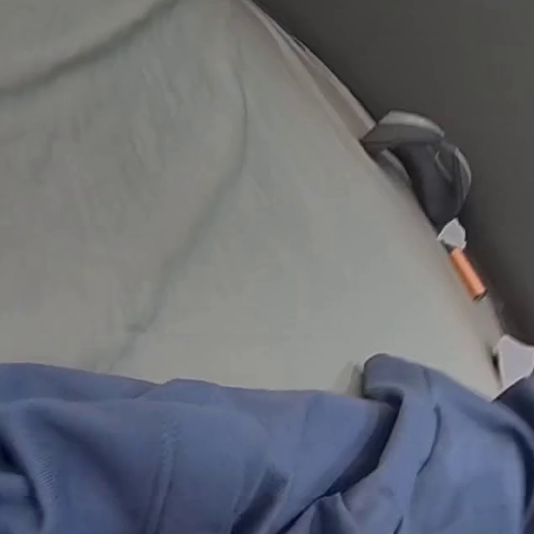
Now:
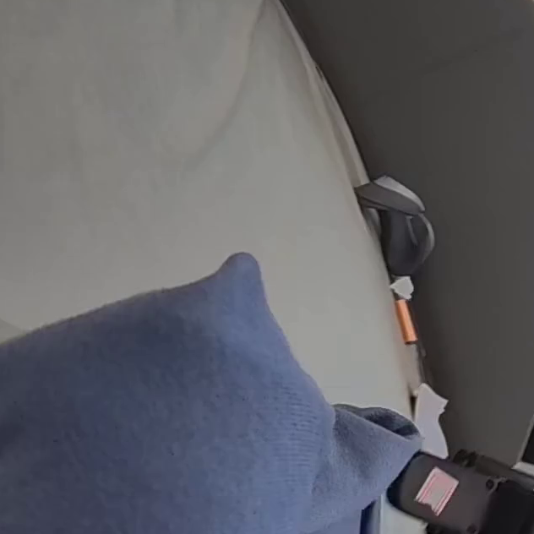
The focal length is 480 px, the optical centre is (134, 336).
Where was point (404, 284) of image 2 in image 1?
[453, 230]
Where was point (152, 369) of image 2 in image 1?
moved
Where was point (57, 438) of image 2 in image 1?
moved
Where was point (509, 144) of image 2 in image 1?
[514, 39]
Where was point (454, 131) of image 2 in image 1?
[452, 49]
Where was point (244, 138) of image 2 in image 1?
[130, 68]
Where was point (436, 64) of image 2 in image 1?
out of view
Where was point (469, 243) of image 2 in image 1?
[511, 162]
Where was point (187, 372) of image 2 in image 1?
moved
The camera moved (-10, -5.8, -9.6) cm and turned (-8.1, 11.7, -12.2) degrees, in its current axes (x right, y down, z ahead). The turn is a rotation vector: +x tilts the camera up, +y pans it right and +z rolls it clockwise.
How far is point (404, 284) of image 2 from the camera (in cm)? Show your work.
Same point in image 1: (453, 230)
Lens distortion: too large to triangulate
Depth ≈ 70.8 cm
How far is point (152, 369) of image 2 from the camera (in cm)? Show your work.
Same point in image 1: it moved, so can't triangulate
Depth ≈ 7.3 cm
